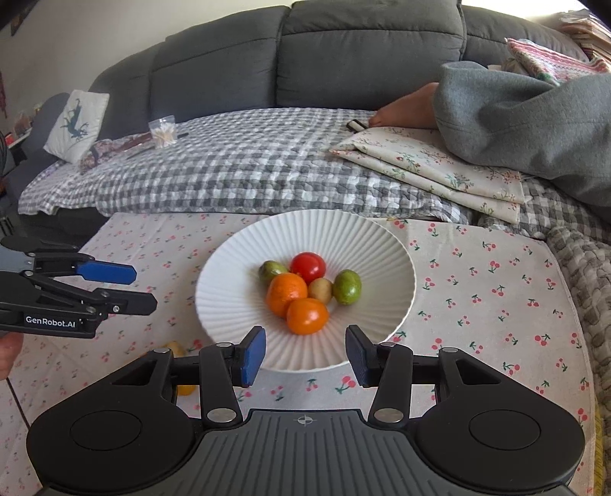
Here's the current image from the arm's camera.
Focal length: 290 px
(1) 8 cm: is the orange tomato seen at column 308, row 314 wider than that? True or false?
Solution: False.
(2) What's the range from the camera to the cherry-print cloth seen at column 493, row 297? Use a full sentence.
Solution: Along the camera's viewing axis, the cherry-print cloth seen at column 493, row 297 is 26.0 cm out.
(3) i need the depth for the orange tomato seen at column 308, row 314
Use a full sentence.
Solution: From the viewpoint of this photo, the orange tomato seen at column 308, row 314 is 24.1 cm away.
